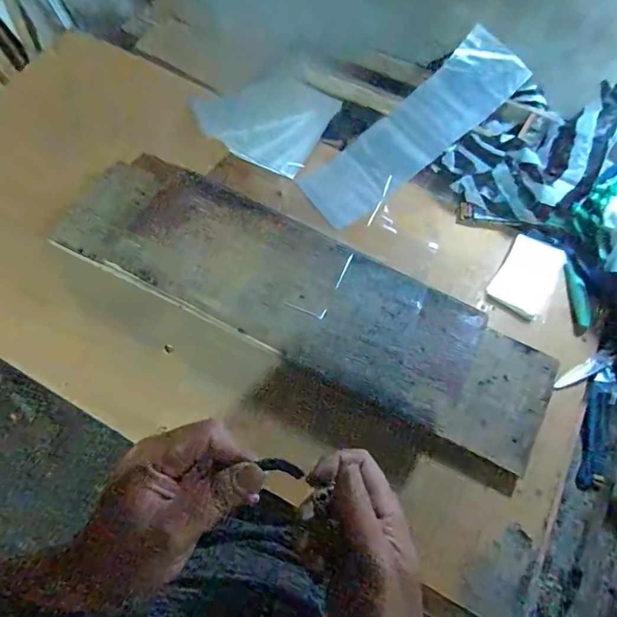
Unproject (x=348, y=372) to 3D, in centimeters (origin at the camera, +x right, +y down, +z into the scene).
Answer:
(5.0, 7.9, 53.5)

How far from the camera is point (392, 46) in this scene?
0.730 m

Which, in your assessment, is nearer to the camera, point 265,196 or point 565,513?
point 565,513

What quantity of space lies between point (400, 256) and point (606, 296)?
0.280m

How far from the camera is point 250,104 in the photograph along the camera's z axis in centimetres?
72.6

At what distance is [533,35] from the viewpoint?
620 mm

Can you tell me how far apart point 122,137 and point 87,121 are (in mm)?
60

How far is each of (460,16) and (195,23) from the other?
1.730ft

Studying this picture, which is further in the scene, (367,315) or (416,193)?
(416,193)

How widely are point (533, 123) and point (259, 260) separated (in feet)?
1.564

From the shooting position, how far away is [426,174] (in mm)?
697

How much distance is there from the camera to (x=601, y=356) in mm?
587

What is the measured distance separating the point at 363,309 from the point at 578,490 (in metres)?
0.357

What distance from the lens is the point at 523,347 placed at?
58.3cm

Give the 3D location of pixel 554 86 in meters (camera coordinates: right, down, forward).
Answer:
(0.366, -0.330, 0.643)

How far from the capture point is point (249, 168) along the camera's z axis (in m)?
0.688

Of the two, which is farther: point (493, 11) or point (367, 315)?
point (493, 11)

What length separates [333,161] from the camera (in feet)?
2.311

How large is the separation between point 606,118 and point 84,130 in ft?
2.727

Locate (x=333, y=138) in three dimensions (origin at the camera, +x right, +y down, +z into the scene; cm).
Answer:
(4.2, -28.6, 72.5)

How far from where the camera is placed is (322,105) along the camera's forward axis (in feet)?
2.487
